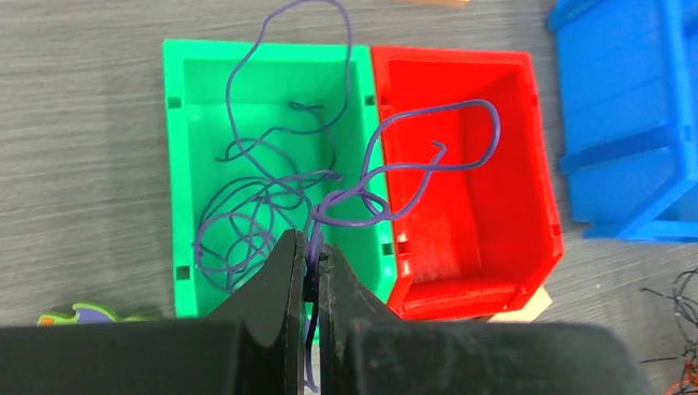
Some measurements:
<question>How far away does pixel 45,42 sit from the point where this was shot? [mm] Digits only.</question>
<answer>291</answer>
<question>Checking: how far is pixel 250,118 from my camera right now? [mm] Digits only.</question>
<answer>324</answer>
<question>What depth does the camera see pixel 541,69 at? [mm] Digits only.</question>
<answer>428</answer>
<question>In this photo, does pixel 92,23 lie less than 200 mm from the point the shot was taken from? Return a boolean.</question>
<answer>false</answer>
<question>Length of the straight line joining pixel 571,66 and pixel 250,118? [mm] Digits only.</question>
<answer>288</answer>
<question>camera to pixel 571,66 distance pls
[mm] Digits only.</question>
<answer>418</answer>
